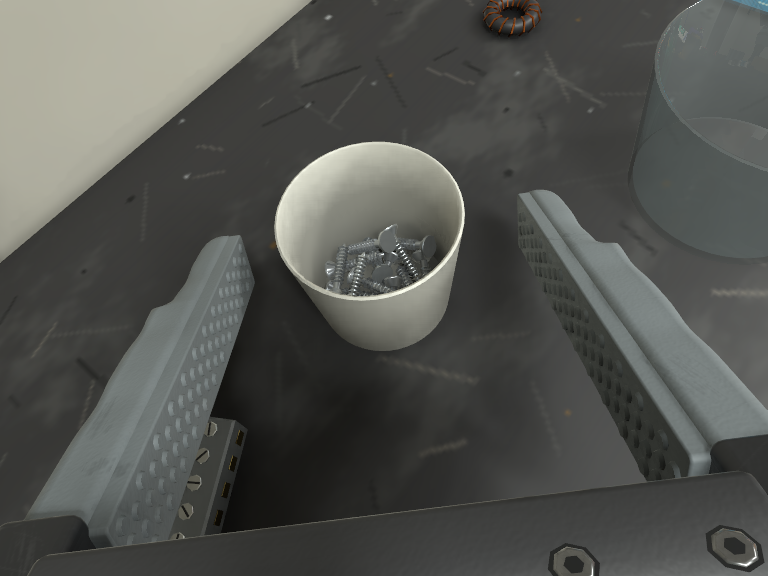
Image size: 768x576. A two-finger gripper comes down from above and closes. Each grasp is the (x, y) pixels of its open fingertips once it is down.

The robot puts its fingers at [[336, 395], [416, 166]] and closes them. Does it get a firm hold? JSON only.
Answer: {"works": true}

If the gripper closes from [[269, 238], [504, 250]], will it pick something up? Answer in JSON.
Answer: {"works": true}

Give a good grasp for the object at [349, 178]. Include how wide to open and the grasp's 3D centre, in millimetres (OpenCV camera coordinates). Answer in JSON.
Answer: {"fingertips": [[265, 294], [494, 244]], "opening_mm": 75, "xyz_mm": [-1, -6, 178]}

